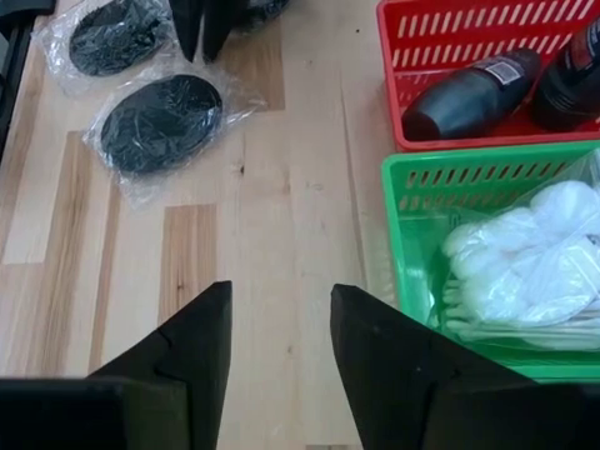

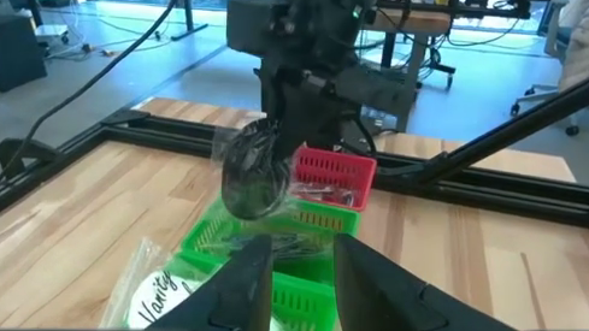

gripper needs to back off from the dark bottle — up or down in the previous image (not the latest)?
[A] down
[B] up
[A] down

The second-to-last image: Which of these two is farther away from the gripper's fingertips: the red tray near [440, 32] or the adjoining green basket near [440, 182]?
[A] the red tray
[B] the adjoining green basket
[A] the red tray

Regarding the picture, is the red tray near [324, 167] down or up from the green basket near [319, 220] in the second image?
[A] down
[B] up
[B] up

